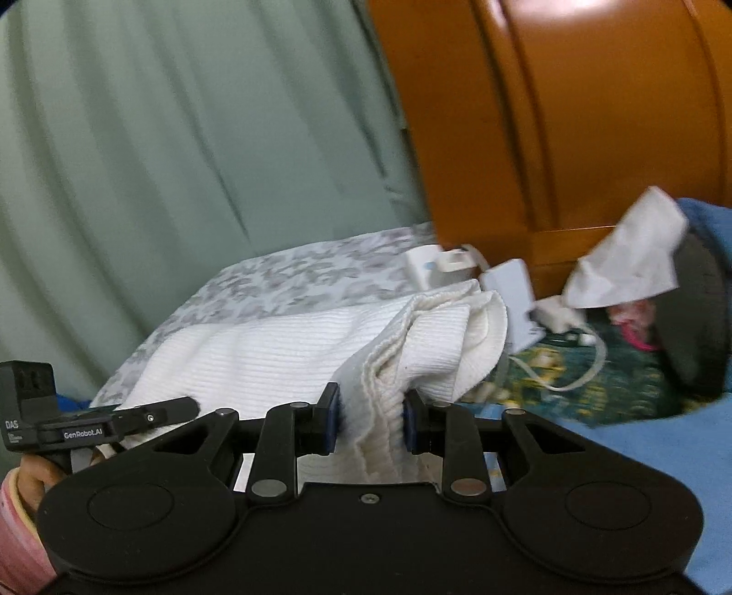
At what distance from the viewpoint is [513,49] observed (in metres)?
0.27

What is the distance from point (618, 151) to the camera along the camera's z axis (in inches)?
11.02

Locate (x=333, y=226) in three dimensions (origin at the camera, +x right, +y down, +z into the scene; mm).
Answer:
(-78, -170, 681)

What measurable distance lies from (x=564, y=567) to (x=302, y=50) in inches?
26.08

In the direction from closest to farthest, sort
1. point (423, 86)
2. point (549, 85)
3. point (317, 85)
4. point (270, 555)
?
point (270, 555) → point (549, 85) → point (423, 86) → point (317, 85)

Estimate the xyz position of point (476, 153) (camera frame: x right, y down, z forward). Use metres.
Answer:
(0.129, -0.193, 0.376)

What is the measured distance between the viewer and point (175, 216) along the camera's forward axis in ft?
2.42

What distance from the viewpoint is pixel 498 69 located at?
0.965 feet

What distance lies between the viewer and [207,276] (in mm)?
842

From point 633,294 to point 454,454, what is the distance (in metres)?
0.36

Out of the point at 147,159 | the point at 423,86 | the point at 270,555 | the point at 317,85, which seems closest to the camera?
the point at 270,555

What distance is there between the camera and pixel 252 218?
0.74 meters

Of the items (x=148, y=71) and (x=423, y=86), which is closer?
(x=423, y=86)

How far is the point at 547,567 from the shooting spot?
3.5 centimetres

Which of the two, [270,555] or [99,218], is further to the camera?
[99,218]

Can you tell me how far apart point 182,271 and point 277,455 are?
2.902 feet

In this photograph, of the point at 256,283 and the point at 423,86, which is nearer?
the point at 423,86

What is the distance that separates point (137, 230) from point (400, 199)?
2.131 ft

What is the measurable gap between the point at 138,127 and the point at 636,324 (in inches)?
41.19

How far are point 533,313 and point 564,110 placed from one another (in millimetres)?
252

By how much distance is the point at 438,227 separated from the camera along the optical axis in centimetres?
44.8

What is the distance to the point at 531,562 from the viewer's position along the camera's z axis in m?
0.04

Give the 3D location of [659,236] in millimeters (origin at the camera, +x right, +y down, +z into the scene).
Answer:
(313, -80, 268)
